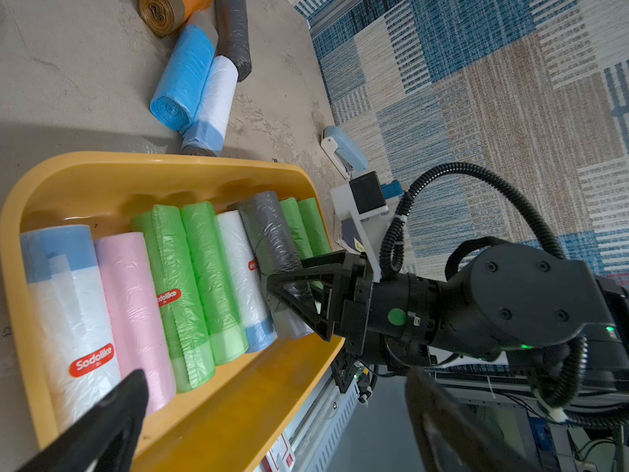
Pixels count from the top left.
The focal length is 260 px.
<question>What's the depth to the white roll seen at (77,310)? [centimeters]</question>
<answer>14.9 cm</answer>
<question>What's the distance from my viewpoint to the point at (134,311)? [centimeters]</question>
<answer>18.4 cm</answer>
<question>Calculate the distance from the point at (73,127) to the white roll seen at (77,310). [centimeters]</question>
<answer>15.5 cm</answer>
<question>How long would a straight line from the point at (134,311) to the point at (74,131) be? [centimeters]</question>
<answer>15.8 cm</answer>
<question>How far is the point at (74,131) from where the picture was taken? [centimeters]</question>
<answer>20.1 cm</answer>
